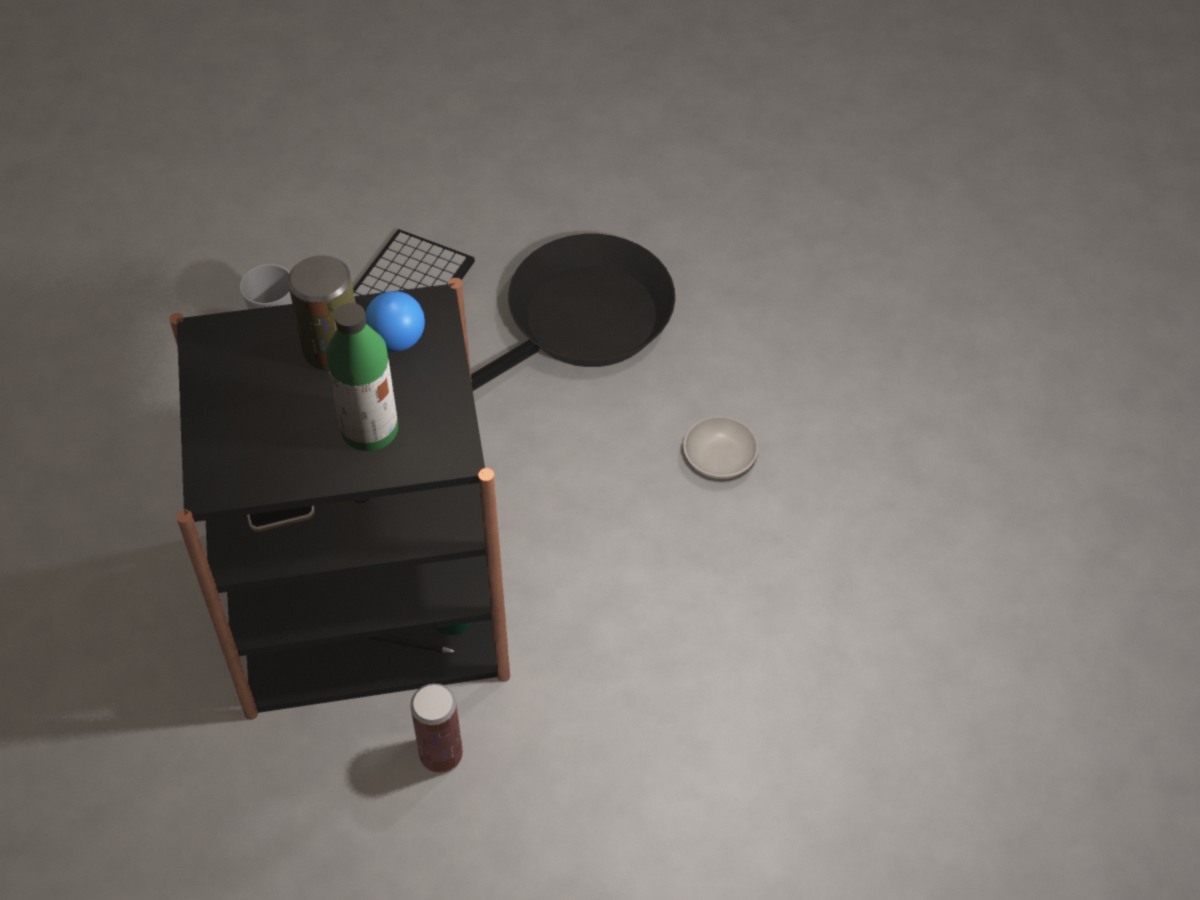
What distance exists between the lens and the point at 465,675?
2189mm

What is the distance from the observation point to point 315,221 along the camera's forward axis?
2660 mm

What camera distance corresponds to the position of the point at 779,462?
2398 mm

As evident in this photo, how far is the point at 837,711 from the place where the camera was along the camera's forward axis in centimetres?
217.6

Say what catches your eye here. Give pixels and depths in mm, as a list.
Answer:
- bottle [361, 381]: 1771 mm
- ball [396, 319]: 1896 mm

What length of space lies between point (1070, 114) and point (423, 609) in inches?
55.08

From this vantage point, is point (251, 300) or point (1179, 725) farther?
point (251, 300)

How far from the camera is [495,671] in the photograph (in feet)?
7.19

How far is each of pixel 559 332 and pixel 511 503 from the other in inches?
11.84

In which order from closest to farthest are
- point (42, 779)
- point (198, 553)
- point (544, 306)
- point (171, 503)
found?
point (198, 553) → point (42, 779) → point (171, 503) → point (544, 306)

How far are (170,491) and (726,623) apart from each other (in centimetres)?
76.8

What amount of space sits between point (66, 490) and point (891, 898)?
3.940 feet

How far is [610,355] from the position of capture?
2503mm

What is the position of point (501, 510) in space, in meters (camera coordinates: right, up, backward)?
(-0.132, -0.081, -2.351)

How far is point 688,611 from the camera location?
226.0 centimetres

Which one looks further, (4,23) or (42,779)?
(4,23)

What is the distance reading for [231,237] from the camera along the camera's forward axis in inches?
103.96

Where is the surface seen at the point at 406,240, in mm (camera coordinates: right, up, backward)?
(-288, 312, -2615)
